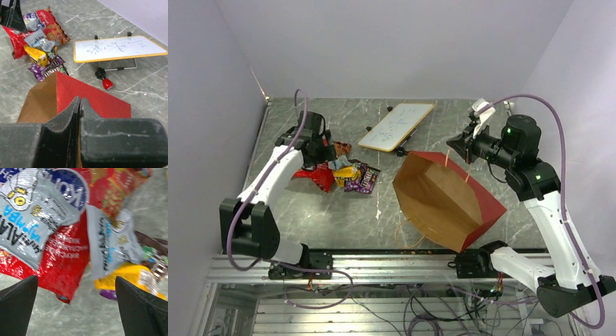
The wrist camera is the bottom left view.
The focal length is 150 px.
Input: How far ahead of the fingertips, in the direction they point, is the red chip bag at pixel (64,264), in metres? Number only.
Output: 0.040
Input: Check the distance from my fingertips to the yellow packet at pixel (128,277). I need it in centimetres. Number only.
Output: 8.9
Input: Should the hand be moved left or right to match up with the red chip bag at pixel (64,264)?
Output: left
